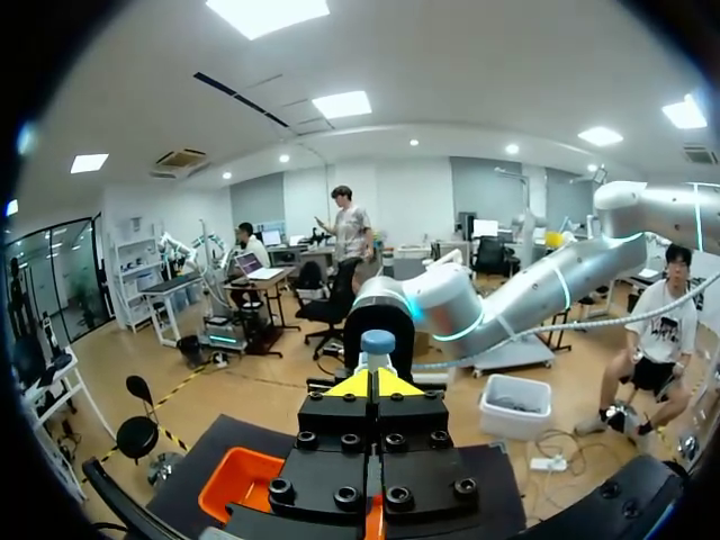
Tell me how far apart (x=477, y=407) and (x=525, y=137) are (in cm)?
372.7

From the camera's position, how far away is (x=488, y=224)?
4.42 metres

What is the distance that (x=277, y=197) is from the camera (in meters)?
5.05

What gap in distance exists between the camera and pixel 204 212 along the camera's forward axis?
4444 mm

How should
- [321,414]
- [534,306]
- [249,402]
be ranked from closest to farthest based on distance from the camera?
[321,414], [534,306], [249,402]

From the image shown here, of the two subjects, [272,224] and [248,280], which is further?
[272,224]

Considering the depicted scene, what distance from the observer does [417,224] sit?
4793 millimetres

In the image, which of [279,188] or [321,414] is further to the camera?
[279,188]

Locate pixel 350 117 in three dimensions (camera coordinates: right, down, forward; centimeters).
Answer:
(-27.6, -217.7, 263.5)

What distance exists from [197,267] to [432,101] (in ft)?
10.57

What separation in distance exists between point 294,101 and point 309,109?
1.012 feet

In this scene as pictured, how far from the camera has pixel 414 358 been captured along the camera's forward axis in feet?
6.71

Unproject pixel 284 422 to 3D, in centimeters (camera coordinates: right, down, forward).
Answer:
(-57.9, 94.1, 131.3)

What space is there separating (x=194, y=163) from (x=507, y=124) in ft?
16.45

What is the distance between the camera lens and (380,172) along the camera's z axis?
458.8 cm

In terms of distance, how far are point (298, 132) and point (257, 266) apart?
2.11m

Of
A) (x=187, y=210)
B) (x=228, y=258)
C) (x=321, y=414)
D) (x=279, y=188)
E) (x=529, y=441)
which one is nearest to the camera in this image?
(x=321, y=414)

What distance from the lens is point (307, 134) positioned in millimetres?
2999

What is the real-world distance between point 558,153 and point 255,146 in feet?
17.40

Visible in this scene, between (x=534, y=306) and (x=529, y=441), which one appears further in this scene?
(x=529, y=441)

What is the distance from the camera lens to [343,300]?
2.02 metres

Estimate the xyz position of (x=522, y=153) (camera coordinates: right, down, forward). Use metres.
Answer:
(2.942, -2.481, 3.473)

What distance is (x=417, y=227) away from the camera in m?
4.81
